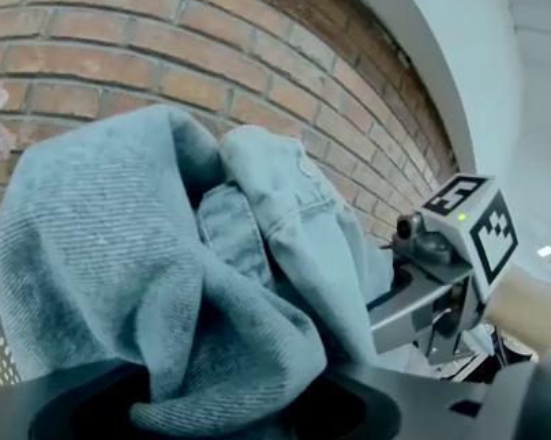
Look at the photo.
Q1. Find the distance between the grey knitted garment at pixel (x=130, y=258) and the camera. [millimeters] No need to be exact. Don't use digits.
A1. Fifty-six millimetres

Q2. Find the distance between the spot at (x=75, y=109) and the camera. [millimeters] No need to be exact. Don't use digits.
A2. One hundred ninety-eight millimetres

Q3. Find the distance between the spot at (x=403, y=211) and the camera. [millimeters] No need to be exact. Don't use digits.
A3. Eight hundred thirteen millimetres

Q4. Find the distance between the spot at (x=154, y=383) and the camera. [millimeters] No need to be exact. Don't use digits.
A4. Forty-six millimetres

